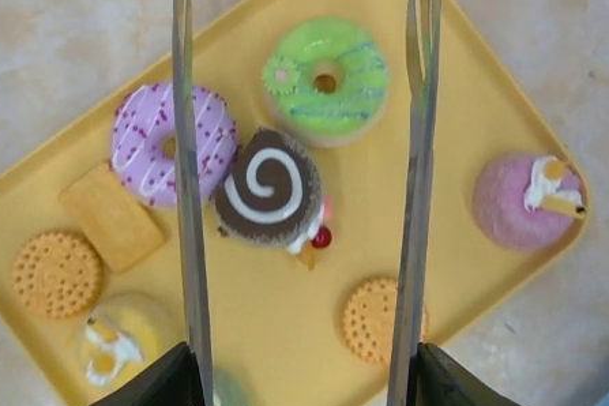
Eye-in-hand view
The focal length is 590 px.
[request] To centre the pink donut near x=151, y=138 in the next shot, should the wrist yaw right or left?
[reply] left
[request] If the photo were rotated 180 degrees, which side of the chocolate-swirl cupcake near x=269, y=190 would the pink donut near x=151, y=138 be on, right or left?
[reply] right
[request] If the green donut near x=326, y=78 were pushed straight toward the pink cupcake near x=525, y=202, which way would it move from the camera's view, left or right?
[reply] right
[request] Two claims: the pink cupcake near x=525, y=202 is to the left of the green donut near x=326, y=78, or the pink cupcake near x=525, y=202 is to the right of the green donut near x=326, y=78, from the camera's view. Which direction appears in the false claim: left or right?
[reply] left
